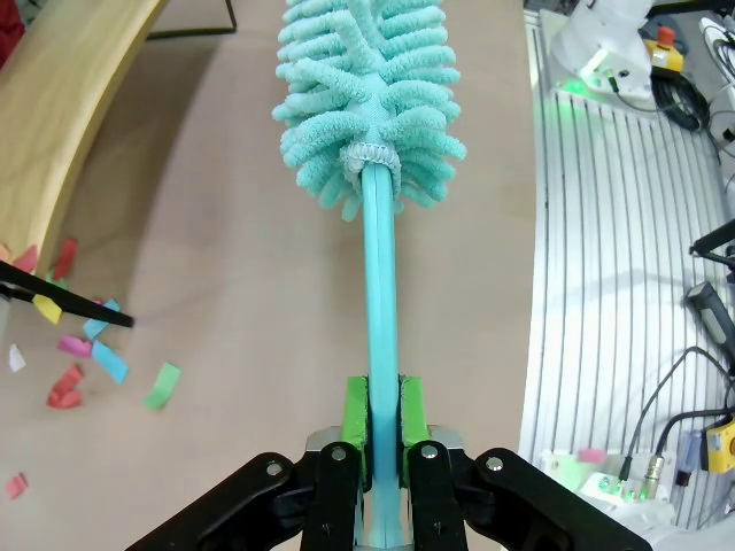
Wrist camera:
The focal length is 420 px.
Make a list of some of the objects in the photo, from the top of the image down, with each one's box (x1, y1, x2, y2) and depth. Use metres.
1. red paper scrap: [53, 238, 78, 280], 0.390 m
2. red paper scrap: [13, 245, 38, 273], 0.221 m
3. yellow paper scrap: [32, 294, 62, 325], 0.365 m
4. blue paper scrap: [83, 298, 121, 340], 0.369 m
5. red paper scrap: [56, 335, 93, 358], 0.363 m
6. blue paper scrap: [92, 341, 129, 385], 0.363 m
7. green paper scrap: [144, 363, 180, 410], 0.362 m
8. red paper scrap: [47, 365, 84, 409], 0.349 m

